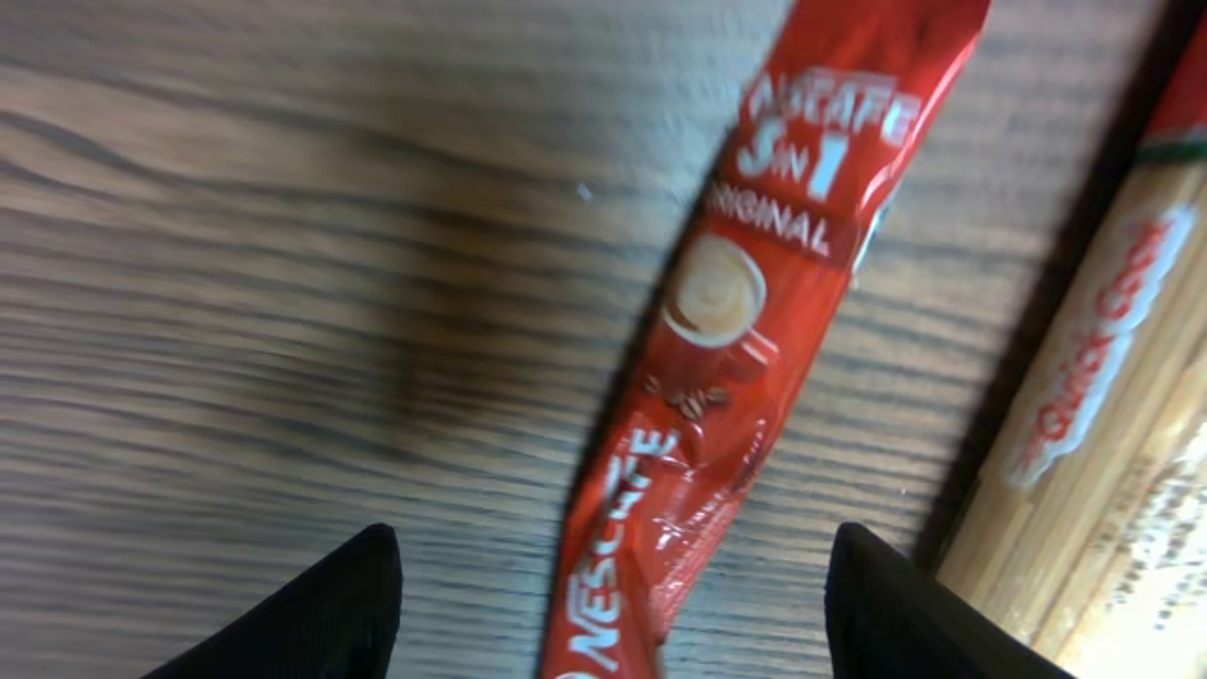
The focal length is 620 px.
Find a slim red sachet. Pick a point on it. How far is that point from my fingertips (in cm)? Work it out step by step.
Where the fingertips would meet: pixel (600, 558), depth: about 9.5 cm
Slim red sachet: pixel (870, 55), depth: about 9.0 cm
Forward = object depth - fingertip depth = 9.0 - 9.5 = -0.5 cm
Right of the fingertips: about 4.0 cm
Down from the fingertips: about -7.6 cm
Distance = sqrt(forward^2 + right^2 + down^2) = sqrt((-0.5)^2 + 4.0^2 + (-7.6)^2) = 8.6 cm
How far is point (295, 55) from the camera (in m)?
0.099
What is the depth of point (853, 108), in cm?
9.0
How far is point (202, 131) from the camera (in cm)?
10.1
